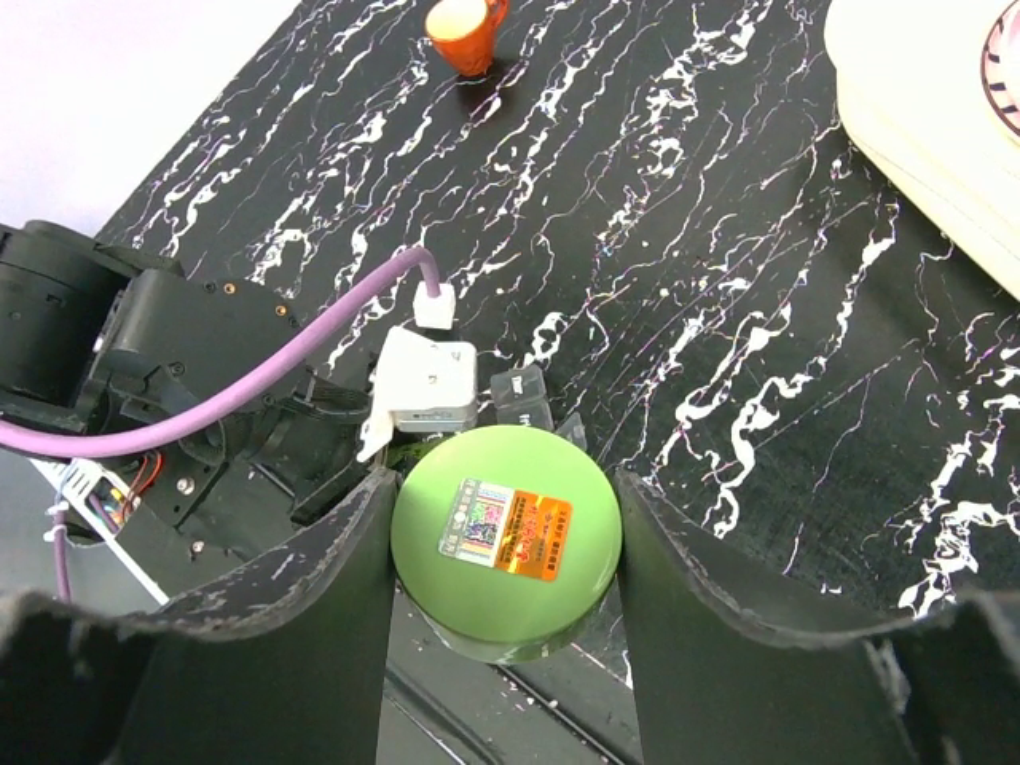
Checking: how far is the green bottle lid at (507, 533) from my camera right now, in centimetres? 12.7 centimetres
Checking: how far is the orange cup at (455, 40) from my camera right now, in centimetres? 58.2 centimetres
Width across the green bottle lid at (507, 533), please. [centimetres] 4.7 centimetres
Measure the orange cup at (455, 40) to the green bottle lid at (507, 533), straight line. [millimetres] 581 millimetres
